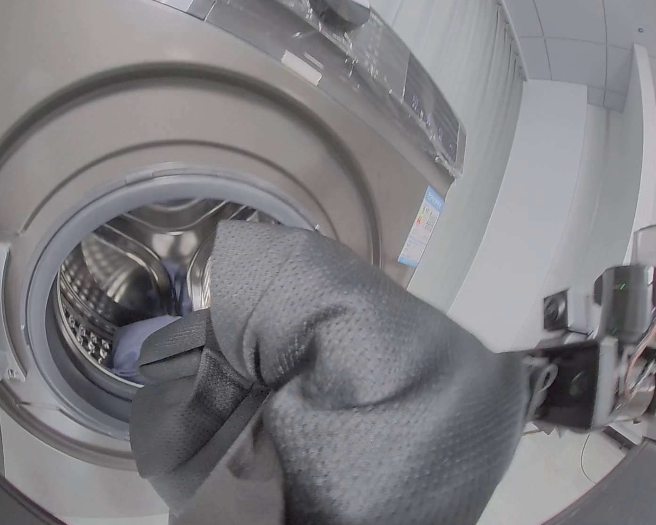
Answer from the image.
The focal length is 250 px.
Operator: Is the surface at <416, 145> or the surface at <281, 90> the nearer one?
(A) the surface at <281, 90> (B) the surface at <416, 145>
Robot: (A) the surface at <281, 90>
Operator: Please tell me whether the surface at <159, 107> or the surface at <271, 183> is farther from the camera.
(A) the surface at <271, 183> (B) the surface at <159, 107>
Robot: (A) the surface at <271, 183>
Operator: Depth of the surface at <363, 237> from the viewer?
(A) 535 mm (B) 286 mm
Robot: (B) 286 mm
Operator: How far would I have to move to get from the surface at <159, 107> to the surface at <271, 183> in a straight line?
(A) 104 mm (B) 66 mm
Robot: (A) 104 mm
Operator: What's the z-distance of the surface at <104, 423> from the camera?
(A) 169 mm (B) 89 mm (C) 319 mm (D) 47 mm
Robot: (A) 169 mm
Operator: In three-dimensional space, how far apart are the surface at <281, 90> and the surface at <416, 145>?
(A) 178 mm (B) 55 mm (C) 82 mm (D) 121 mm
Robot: (A) 178 mm
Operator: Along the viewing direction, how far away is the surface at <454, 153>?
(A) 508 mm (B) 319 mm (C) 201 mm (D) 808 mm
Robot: (B) 319 mm
